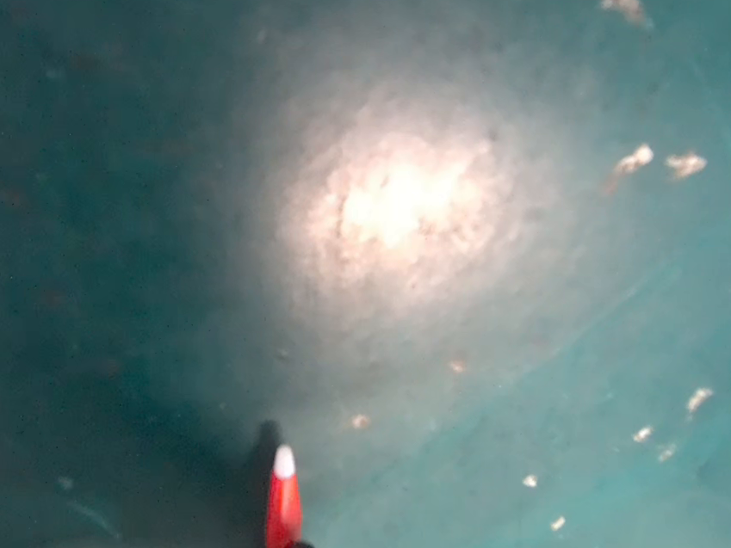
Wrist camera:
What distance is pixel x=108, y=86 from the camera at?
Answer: approx. 5.6 cm
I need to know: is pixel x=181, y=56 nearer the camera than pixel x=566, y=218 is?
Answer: yes
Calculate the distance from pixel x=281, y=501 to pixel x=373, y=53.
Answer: approx. 6.5 cm
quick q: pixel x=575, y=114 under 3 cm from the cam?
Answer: no
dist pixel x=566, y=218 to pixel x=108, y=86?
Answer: approx. 6.3 cm
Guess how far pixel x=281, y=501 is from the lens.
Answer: approx. 9.3 cm
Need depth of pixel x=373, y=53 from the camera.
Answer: approx. 6.4 cm
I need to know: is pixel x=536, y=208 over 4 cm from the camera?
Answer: yes
